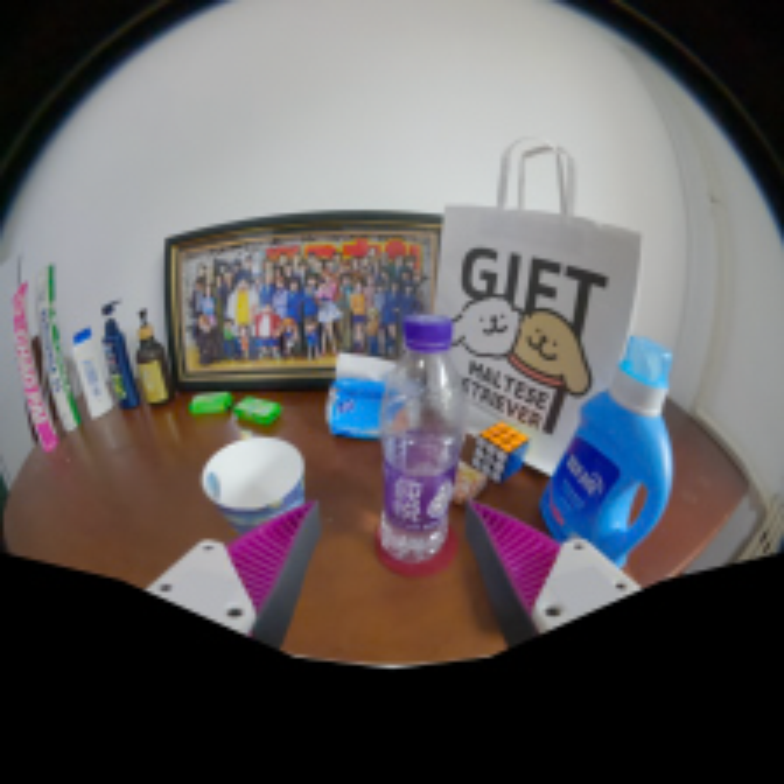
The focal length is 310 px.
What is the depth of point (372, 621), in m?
0.216
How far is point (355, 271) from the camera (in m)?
0.543
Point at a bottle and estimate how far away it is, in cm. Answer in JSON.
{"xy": [421, 404], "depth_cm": 19.7}
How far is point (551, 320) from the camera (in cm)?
33.3
